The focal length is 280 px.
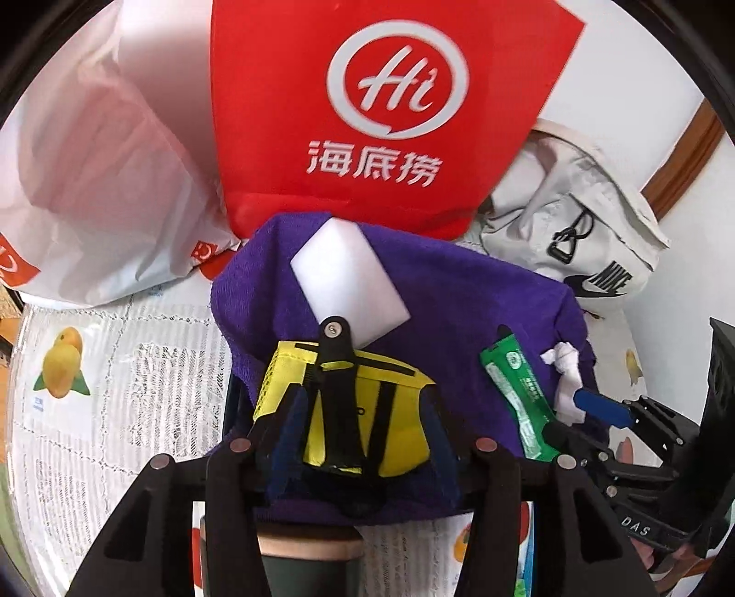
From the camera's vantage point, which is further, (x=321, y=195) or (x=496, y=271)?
(x=496, y=271)

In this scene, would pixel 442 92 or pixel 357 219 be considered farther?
pixel 357 219

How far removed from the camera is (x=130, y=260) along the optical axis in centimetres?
14.5

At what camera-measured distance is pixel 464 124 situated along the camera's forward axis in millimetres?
151

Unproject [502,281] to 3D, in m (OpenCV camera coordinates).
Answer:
(0.142, -0.039, 0.261)

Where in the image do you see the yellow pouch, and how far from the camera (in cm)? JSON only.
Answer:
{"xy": [349, 413], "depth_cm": 15.1}

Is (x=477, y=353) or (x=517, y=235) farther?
(x=517, y=235)

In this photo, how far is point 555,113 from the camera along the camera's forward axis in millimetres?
225

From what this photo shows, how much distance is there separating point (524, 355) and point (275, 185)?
270mm

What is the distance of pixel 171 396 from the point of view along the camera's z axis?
16.1 cm

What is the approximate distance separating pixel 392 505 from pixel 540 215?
282 millimetres

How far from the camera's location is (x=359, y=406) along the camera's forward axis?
0.163 meters

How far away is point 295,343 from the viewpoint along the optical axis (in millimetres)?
172

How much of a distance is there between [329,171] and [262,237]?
0.224 ft

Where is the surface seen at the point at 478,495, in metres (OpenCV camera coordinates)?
(0.031, 0.047, 0.061)

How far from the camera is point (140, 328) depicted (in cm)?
17.3

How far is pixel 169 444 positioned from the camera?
14.6 centimetres

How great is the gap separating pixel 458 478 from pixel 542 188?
0.855 ft
